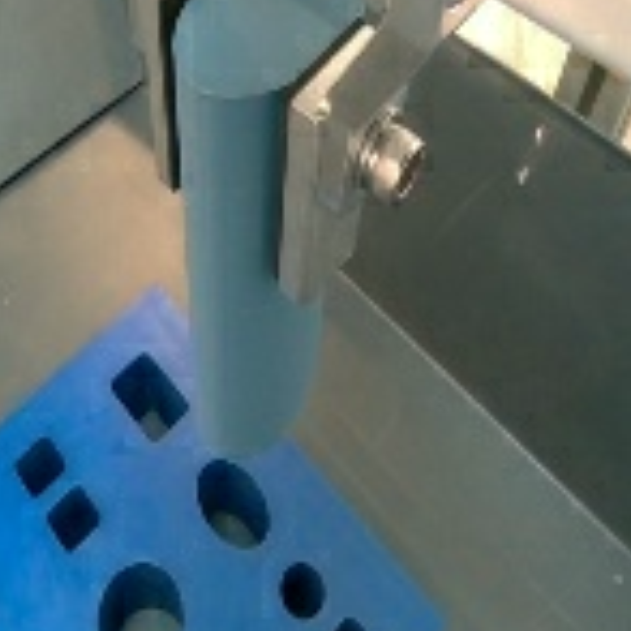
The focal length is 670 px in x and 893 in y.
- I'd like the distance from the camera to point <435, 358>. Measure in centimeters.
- 47.8 cm.
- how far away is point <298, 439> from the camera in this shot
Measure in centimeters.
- 43.7 cm.
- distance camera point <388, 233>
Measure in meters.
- 0.472 m.
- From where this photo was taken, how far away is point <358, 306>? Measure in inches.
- 19.5 in.
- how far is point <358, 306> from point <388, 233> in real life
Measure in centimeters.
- 4.8 cm.
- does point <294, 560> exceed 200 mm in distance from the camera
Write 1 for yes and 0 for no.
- 1
